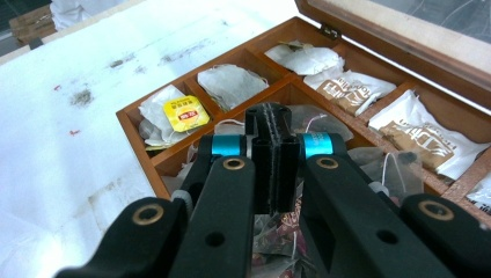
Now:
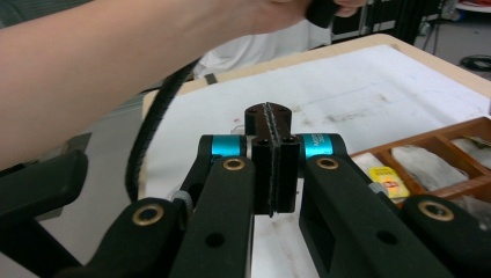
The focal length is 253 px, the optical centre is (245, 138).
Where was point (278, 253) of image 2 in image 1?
[92, 231]
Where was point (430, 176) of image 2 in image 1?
[230, 94]
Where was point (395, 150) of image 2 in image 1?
[201, 74]
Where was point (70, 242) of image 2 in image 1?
out of view
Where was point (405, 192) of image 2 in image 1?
[205, 120]
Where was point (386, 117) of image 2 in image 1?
[225, 43]
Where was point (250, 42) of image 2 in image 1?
out of view
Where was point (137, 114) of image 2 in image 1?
hidden
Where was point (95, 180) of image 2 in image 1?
out of view
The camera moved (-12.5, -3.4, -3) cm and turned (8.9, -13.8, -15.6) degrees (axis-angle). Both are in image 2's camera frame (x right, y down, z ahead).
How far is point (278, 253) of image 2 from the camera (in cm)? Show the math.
Same point in image 1: (92, 231)
Lens distortion: small
With the camera's turn undone = (92, 231) rotated by (-8.9, 13.8, 15.6) degrees = (137, 229)
Disparity in x = 137 − 278 = -141 px
Pixels from centre = 137 − 245 = -108 px
Depth = (focal length × move right − pixels from centre × move ahead) / disparity = (253 × (-12.5) − (-108) × (-3)) / (-141) = (-3162.5 − 324) / (-141) = -3486.5 / (-141) = 24.7 cm
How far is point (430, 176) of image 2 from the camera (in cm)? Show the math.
Same point in image 1: (230, 94)
Lens distortion: small
With the camera's turn undone = (230, 94) rotated by (-8.9, 13.8, 15.6) degrees = (298, 139)
Disparity in x = 298 − 430 = -132 px
Pixels from centre = 298 − 245 = 53 px
Depth = (focal length × move right − pixels from centre × move ahead) / disparity = (253 × (-12.5) − 53 × (-3)) / (-132) = (-3162.5 − (-159)) / (-132) = -3003.5 / (-132) = 22.8 cm
